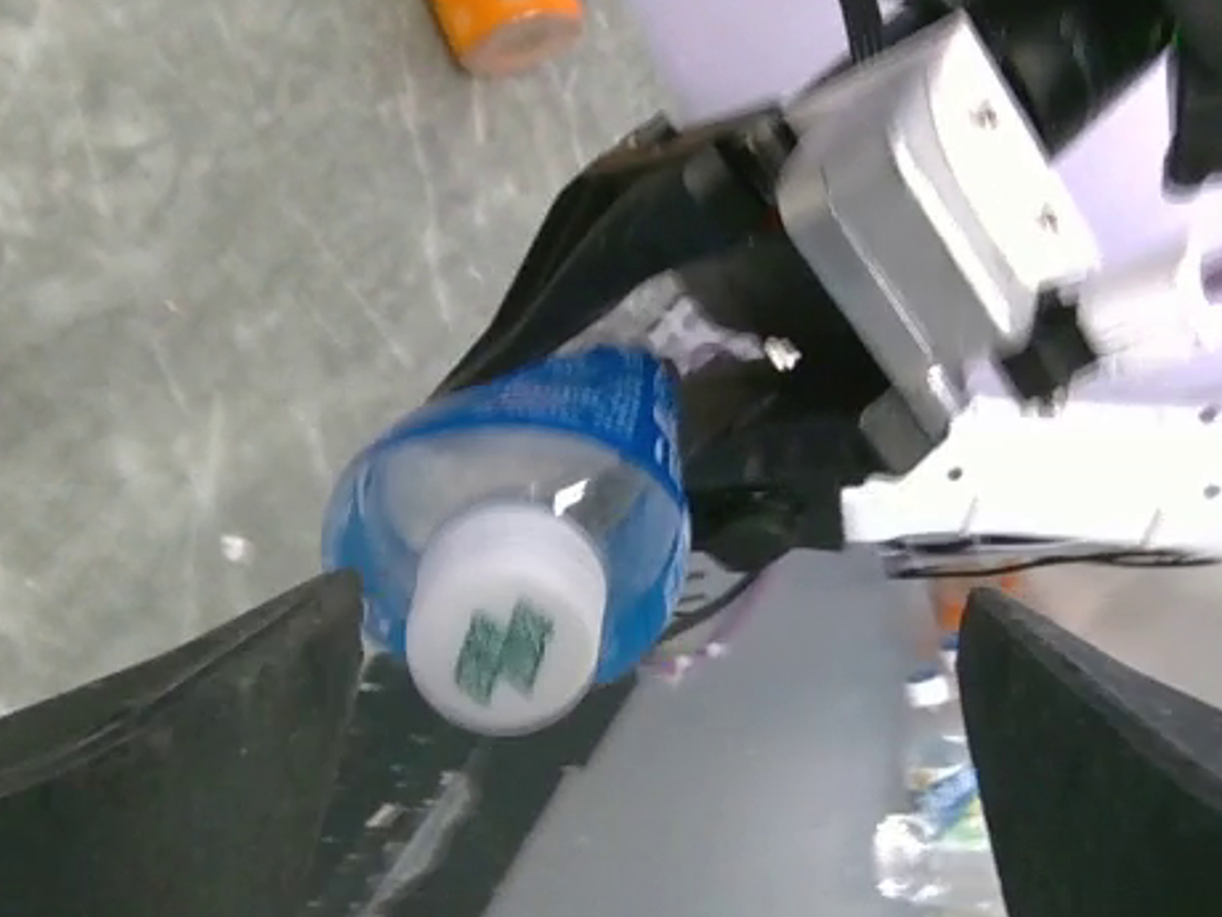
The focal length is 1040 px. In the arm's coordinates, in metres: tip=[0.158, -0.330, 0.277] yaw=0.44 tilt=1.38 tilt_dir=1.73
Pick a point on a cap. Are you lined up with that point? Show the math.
Cap: pixel (511, 588)
Spot straight below the gripper: (584, 612)
Offset right in the picture: about -0.010 m
Offset up in the picture: about 0.002 m
Picture right, in the arm's axes = (cos(yaw), sin(yaw)) = (cos(0.44), sin(0.44)) = (0.905, 0.426)
Picture up, in the arm's axes = (-sin(yaw), cos(yaw)) = (-0.426, 0.905)
Move = offset right * picture right + offset up * picture up = -0.010 * (0.905, 0.426) + 0.002 * (-0.426, 0.905) = (-0.010, -0.002) m
Goal = tip + move = (0.158, -0.330) + (-0.010, -0.002) = (0.148, -0.332) m
Distance to move = sqrt((-0.010)^2 + (-0.002)^2) = 0.010 m
Lined up (within 0.02 m)? 0.010 < 0.02, so yes
